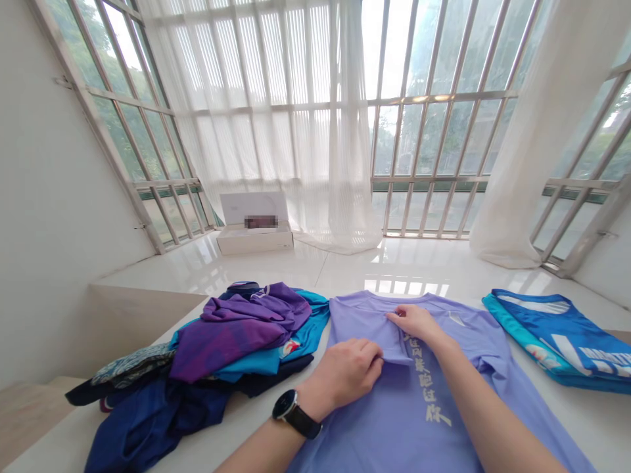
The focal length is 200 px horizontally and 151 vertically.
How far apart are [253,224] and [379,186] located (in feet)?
2.431

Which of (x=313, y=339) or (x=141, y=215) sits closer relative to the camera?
(x=313, y=339)

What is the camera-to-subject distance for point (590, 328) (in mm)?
350

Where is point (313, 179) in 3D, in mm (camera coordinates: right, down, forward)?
(-7, -380, 1035)

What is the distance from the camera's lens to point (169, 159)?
42.83 inches

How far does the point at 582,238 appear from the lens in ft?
2.119

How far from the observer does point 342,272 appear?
1326mm

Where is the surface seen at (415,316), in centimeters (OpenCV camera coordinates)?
(20.1, 20.9, 39.1)

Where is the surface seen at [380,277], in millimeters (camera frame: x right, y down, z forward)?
(450, 370, 1352)

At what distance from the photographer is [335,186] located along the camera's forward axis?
3.245 feet

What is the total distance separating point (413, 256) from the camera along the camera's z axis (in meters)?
1.216

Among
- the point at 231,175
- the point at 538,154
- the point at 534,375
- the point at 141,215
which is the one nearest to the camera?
the point at 534,375

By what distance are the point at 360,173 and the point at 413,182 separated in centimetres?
28.0

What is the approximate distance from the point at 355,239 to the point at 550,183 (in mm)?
827

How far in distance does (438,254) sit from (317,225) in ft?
2.455

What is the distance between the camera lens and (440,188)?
3.210 feet

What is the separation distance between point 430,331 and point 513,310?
0.775 ft

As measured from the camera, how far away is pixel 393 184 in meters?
1.011

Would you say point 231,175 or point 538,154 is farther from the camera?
point 231,175

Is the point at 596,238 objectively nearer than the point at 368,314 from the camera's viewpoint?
No

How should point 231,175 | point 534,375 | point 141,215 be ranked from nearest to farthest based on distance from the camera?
point 534,375 → point 141,215 → point 231,175

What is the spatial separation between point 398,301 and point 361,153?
2.750ft

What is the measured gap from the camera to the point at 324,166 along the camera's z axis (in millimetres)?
971
